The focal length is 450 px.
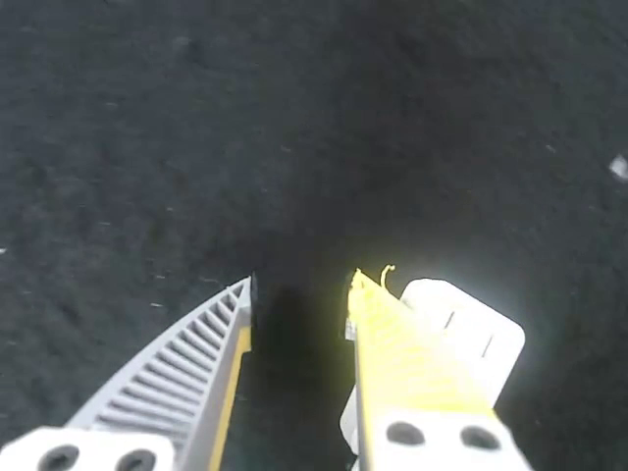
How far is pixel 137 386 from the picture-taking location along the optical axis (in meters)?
0.09

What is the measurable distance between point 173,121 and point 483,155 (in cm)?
9.9

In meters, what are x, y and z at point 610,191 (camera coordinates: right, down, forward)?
(0.101, -0.012, 0.146)

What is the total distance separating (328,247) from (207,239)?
0.119 feet

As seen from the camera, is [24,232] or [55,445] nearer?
[55,445]

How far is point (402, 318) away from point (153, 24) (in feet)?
0.39

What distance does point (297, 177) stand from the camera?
139 millimetres

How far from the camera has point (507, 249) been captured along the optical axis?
14.0cm

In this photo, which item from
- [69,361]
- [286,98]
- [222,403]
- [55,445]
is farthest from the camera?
[286,98]

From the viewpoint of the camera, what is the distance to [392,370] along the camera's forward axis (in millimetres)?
90

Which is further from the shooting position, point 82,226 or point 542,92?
point 542,92

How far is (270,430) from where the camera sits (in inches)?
4.89

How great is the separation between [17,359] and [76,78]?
0.08 m

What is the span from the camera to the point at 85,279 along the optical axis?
12.7cm

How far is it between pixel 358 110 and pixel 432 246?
1.95 inches

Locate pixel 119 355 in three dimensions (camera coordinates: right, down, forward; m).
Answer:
(-0.051, 0.035, 0.124)

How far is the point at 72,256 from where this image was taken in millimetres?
128

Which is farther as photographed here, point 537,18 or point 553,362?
point 537,18

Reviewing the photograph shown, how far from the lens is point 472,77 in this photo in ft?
0.49

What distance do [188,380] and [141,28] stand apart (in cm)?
11.3

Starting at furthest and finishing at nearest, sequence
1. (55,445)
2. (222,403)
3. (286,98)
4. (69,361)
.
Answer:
(286,98)
(69,361)
(222,403)
(55,445)

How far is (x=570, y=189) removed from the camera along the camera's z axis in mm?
145

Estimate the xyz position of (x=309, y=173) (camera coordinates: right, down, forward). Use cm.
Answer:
(0.2, -1.7, 13.9)
